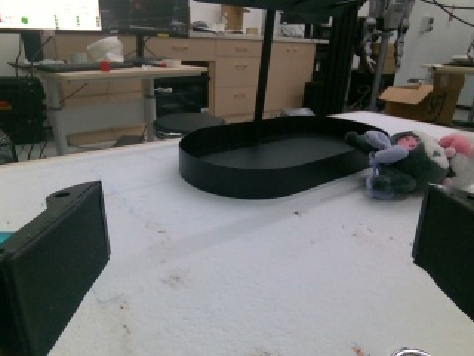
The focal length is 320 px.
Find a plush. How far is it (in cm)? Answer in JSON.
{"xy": [416, 160], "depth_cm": 29.9}
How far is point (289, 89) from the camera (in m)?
3.468
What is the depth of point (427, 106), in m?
2.105
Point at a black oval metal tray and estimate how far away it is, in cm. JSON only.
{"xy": [268, 159], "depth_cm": 39.8}
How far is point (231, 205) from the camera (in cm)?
28.4
